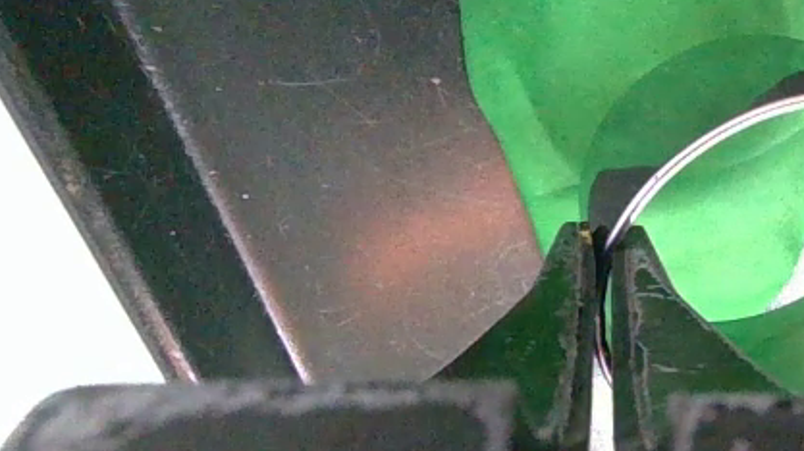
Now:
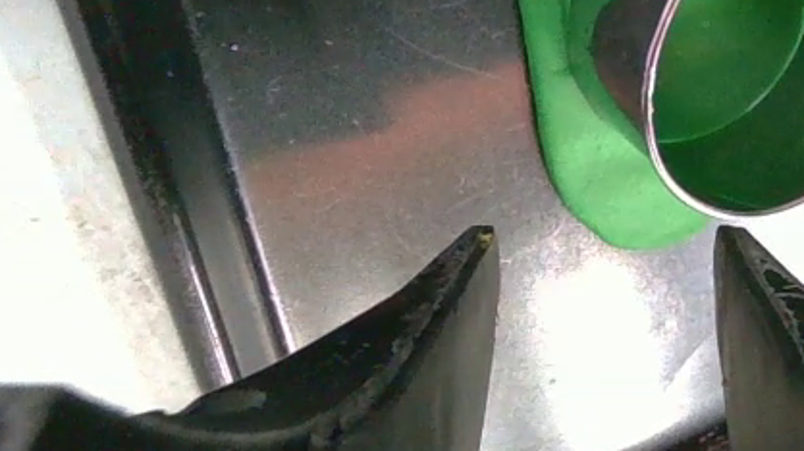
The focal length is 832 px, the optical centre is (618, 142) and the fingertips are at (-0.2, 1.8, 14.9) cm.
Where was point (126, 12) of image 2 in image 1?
[124, 203]
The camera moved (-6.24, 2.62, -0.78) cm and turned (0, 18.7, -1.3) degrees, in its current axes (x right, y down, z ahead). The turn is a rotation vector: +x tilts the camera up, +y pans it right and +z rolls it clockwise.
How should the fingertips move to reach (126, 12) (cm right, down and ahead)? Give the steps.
Match in image 1: (124, 203)
Lens distortion: small
With the camera's turn undone = (124, 203) rotated by (0, -18.7, 1.3) degrees = (-355, 204)
Shift in x = -355 - 126 = -481 px
Pixels from centre = -355 - 618 = -973 px
Depth = (focal length * move right - pixels from centre * move ahead) / shift = (832 * (-6.24) - (-973) * (-0.78)) / (-481) = (-5191.68 - 758.94) / (-481) = -5950.62 / (-481) = 12.4 cm
Right of the camera = (x - centre x) * depth / focal length = (126 - 618) * 12.4 / 832 = -7.3 cm
Down from the camera = (y - centre y) * depth / focal length = (12 - 142) * 12.4 / 832 = -1.9 cm
Offset = (right, down, depth) - fingertips = (-7.3, -1.9, 12.4) - (-0.2, 1.8, 14.9) = (-7.1, -3.7, -2.5) cm
Would closing now pinch that exact spot? no
